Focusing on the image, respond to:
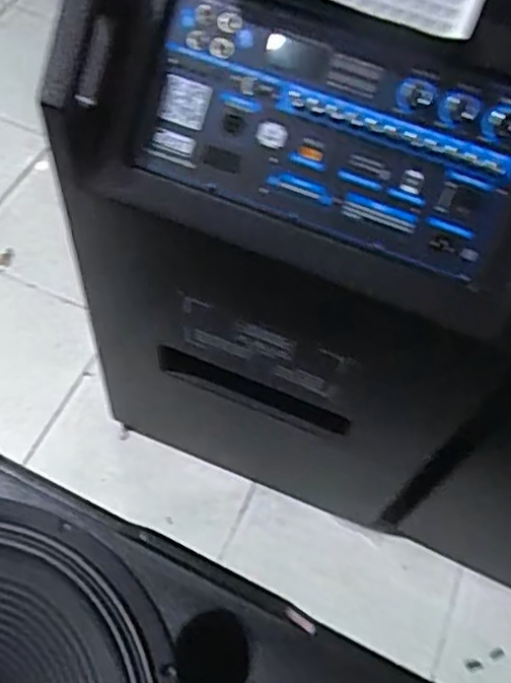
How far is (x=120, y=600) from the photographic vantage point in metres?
0.647

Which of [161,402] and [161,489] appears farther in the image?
[161,489]

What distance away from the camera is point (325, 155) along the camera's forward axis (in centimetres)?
66.9

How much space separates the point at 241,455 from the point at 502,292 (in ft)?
2.110

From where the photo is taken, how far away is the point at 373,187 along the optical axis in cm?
66.7

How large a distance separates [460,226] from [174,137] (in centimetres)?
30.7

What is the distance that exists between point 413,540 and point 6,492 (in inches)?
30.25

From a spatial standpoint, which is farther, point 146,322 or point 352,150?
point 146,322

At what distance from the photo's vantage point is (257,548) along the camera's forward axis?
1175 mm

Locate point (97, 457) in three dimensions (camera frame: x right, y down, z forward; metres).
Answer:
(-0.298, 0.219, 1.261)

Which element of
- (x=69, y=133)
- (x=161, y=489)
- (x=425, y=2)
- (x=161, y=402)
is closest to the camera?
(x=425, y=2)

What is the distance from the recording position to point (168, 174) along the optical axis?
0.706 m

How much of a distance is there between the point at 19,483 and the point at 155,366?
359 mm

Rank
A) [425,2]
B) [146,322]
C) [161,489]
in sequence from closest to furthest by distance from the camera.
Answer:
[425,2]
[146,322]
[161,489]

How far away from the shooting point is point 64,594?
2.138 ft

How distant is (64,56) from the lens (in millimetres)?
636

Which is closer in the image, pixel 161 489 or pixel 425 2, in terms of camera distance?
pixel 425 2

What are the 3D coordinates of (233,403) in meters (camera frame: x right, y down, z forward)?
(-0.034, 0.096, 1.029)

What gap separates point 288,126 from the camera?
67.0 centimetres

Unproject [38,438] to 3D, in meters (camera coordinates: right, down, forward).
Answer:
(-0.409, 0.183, 1.252)

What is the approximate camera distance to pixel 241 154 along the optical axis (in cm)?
68.7

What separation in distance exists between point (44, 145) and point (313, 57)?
1.167m

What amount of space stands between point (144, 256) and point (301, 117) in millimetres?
247
